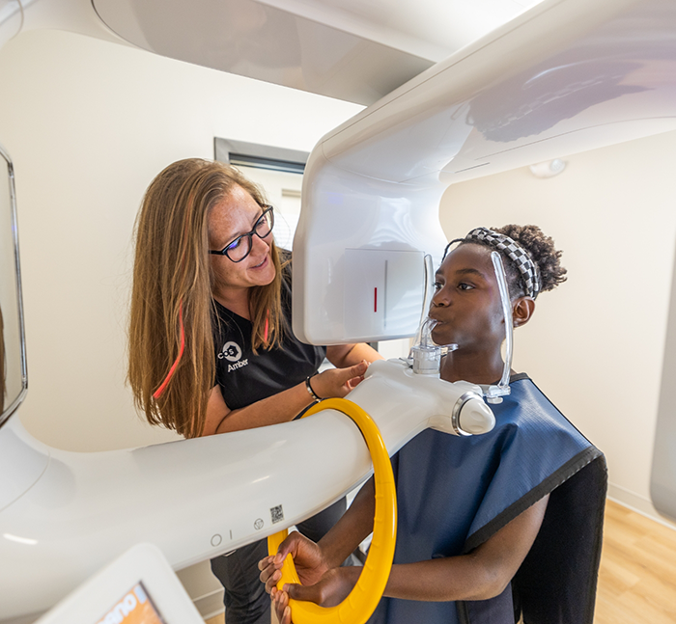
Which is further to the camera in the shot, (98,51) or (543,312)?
(543,312)

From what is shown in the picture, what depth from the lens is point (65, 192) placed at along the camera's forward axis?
56.4 inches

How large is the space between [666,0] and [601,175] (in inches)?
62.6

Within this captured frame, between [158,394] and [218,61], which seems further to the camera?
[158,394]

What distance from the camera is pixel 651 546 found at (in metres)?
1.81

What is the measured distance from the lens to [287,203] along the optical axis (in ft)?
6.82

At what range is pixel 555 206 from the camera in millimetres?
1559

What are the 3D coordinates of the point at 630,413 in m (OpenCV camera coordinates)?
(1.37, 0.47, 1.84)

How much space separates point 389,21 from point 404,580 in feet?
2.39

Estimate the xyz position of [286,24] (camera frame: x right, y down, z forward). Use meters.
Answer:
(-0.05, -0.30, 0.41)

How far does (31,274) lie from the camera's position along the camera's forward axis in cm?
142

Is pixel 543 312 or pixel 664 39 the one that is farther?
pixel 543 312

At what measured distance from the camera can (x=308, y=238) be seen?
0.62m

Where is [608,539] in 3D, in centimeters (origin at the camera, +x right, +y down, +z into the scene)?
(128, 108, 186)

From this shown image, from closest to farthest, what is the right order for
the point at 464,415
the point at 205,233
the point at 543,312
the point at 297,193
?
the point at 464,415, the point at 205,233, the point at 543,312, the point at 297,193

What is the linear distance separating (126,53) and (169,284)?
1203 millimetres

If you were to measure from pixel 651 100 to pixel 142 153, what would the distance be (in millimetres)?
1652

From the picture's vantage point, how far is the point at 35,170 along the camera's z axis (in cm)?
138

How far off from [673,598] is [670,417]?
1.90 m

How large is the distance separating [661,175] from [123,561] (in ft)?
6.48

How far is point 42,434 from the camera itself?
4.89ft

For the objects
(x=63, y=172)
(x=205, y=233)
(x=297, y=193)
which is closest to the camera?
(x=205, y=233)

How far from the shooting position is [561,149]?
0.52 metres
